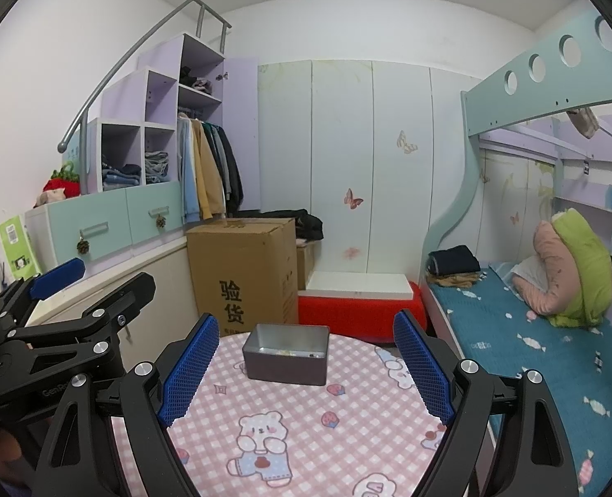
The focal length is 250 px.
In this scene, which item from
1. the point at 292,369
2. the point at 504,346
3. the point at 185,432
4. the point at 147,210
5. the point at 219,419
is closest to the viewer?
the point at 185,432

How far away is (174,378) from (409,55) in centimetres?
194.5

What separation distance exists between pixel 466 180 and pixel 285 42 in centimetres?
157.7

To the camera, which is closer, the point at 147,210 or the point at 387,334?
the point at 147,210

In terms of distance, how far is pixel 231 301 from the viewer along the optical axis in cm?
113.2

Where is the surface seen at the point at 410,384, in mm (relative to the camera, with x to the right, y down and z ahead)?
(186, 240, 377)

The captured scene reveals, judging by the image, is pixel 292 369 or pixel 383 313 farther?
pixel 383 313

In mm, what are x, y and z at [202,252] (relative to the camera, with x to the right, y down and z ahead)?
(-469, 18, 1090)

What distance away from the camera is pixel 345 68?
1.37m

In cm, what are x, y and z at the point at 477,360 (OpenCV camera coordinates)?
(64.9, 41.9, 73.1)

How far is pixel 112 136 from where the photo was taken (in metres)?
0.84

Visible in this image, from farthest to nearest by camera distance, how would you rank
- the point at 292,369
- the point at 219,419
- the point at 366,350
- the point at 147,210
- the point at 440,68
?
the point at 440,68, the point at 147,210, the point at 366,350, the point at 292,369, the point at 219,419

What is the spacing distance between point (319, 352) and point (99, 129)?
3.466ft

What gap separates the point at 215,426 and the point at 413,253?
1.61 m

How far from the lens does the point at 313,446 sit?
276 mm

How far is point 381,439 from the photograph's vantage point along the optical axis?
0.28 meters

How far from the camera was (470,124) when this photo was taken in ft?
4.02

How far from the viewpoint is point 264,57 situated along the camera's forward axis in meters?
1.43

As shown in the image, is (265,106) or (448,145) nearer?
(448,145)

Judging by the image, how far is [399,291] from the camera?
1.42 m

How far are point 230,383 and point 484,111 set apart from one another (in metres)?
1.64

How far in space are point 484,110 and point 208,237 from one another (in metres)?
1.60

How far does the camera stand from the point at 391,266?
1.69m
